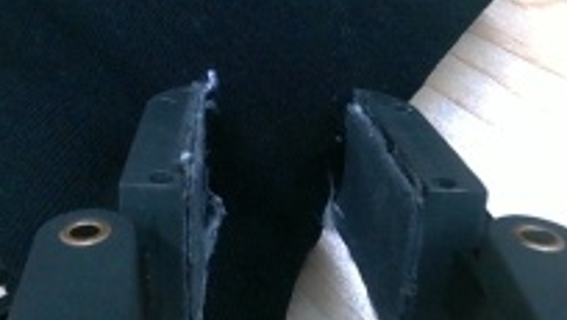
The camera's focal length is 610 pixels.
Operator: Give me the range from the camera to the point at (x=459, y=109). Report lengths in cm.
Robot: 13.7 cm
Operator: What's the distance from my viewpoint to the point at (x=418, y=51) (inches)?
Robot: 4.0 in
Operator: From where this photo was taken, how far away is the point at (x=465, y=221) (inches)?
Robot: 2.7 in
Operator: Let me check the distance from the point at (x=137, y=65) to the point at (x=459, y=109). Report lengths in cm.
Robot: 7.5 cm
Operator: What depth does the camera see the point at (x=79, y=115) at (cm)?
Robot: 9.4 cm
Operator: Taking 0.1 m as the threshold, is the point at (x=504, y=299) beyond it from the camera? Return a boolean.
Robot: false
